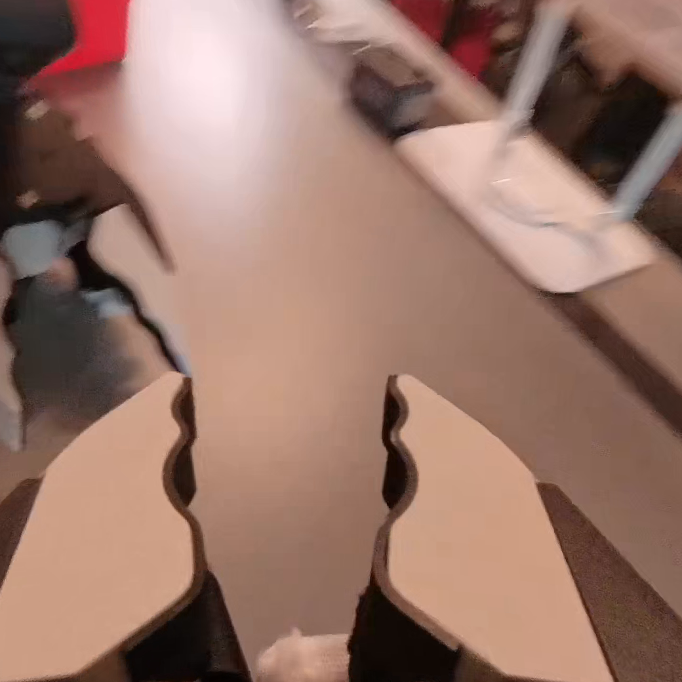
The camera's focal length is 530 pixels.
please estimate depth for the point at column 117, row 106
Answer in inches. Approx. 18.2 in
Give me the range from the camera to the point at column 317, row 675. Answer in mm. Approx. 219 mm
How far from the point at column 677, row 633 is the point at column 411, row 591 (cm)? Approx. 3.4 cm
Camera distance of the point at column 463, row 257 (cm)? Approx. 46.8 cm
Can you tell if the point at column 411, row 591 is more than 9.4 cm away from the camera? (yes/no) No
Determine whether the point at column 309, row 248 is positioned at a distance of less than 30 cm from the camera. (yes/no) No
